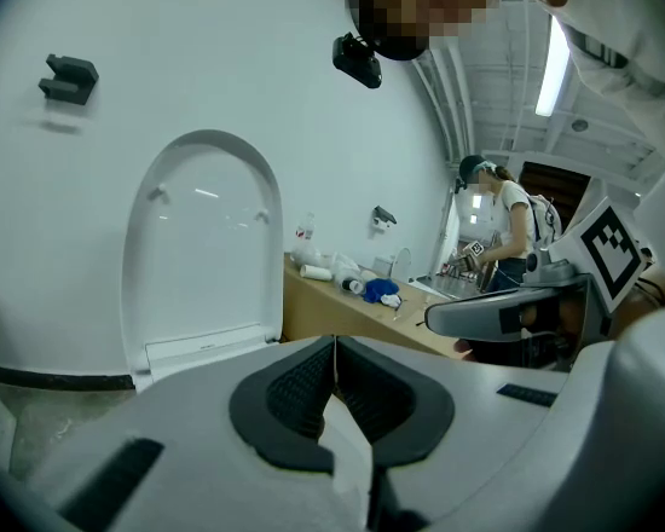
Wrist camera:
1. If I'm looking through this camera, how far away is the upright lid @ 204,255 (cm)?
36.8 cm or so.
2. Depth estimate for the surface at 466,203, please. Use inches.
Around 151.5 in.
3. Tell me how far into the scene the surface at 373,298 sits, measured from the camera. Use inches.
The surface at 373,298 sits about 21.4 in away.
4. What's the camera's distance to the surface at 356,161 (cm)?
About 99.9 cm from the camera.
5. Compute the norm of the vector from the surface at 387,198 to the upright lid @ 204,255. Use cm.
My estimate is 139.0 cm.
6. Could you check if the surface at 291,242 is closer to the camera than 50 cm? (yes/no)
No.
